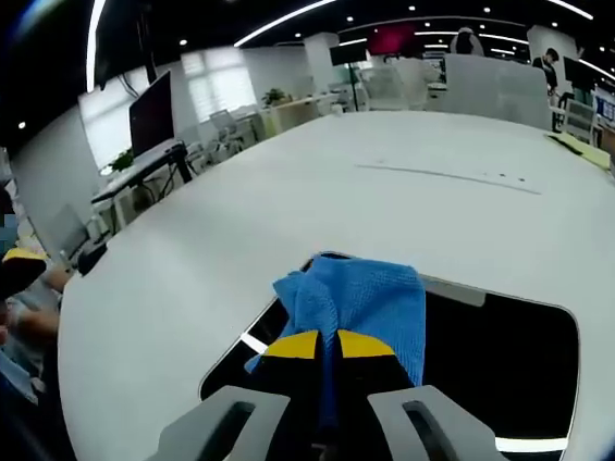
What's the camera's distance to the point at (x=486, y=200)?
A. 9.5 centimeters
B. 20.3 centimeters
C. 4.5 centimeters
D. 2.1 centimeters
B
Which one is more distant from the lens: the point at (x=275, y=148) or the point at (x=193, y=346)?
A. the point at (x=193, y=346)
B. the point at (x=275, y=148)
B
Which is nearer to us in this shot, the point at (x=297, y=108) or the point at (x=268, y=172)?
A. the point at (x=297, y=108)
B. the point at (x=268, y=172)
B
Distance from camera: which is greater, the point at (x=298, y=114) or the point at (x=182, y=393)?
A. the point at (x=298, y=114)
B. the point at (x=182, y=393)
A
